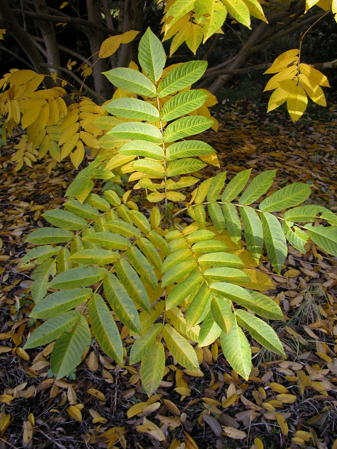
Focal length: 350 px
the hanging leaf cluster at pixel (294, 85) est. width:
6 in
longest side of the green leaflet at pixel (105, 328):
5 in
the yellow leaflet at pixel (296, 103) longest dimension:
3 in
